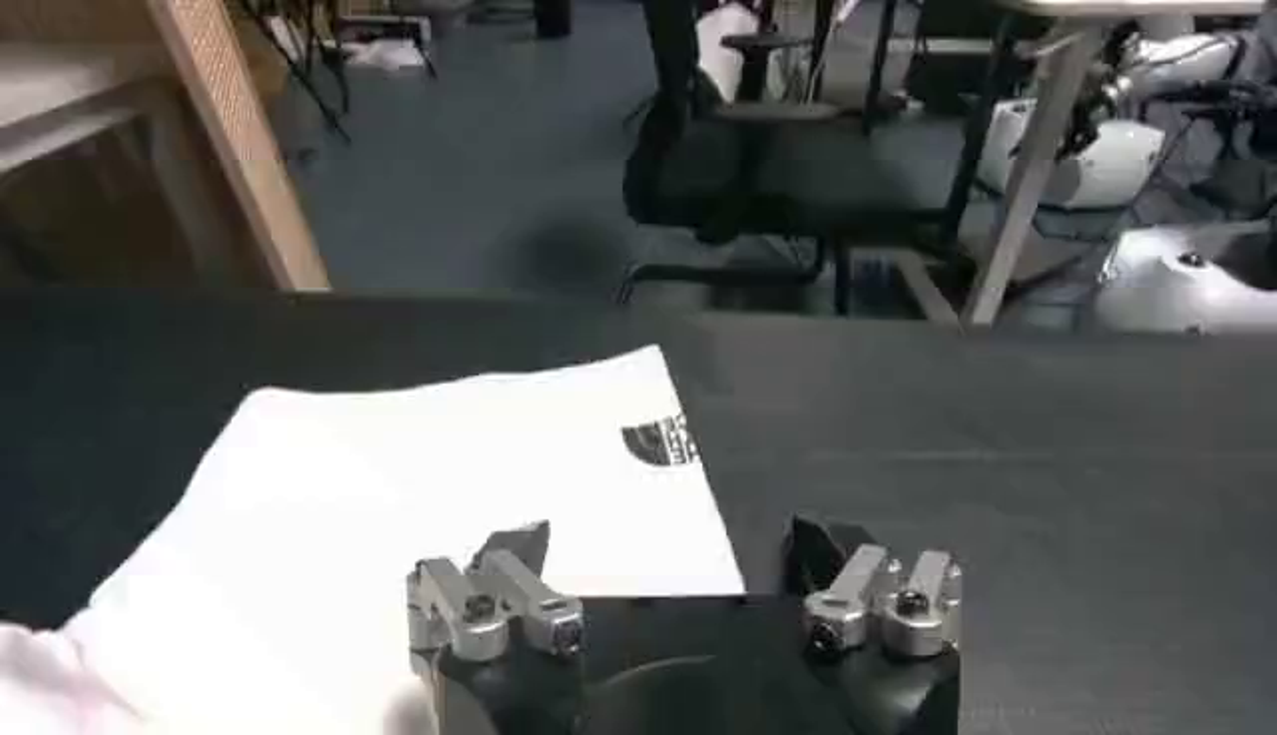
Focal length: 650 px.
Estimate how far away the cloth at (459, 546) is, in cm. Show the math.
True size: about 20.8 cm
Edges: (100, 586), (719, 518)
Size in pixels = sqrt((719 - 100)^2 + (586 - 518)^2) = 623 px
Distance = focal length * true size / size in pixels = 650 * 20.8 / 623 = 21.7 cm
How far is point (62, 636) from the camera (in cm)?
19.3
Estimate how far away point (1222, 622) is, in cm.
19.9
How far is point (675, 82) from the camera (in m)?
1.227
